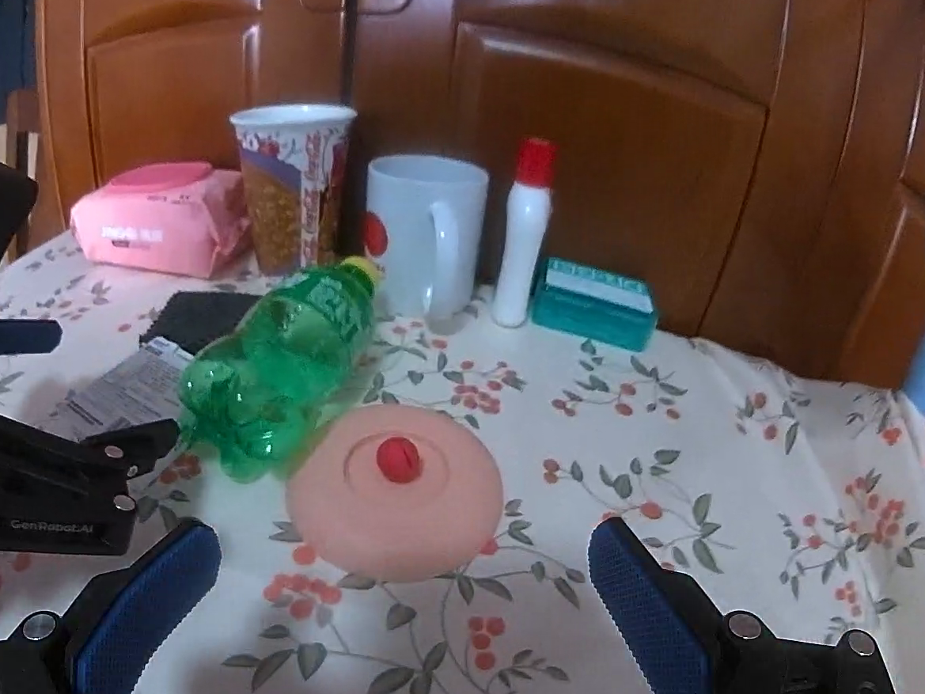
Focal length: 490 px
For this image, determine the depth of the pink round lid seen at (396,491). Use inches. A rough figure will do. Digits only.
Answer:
8
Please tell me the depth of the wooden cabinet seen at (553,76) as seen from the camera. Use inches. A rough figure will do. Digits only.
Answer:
11
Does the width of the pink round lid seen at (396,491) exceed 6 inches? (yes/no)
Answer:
no
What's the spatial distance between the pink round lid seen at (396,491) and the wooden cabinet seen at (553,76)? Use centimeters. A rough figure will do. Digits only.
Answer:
29
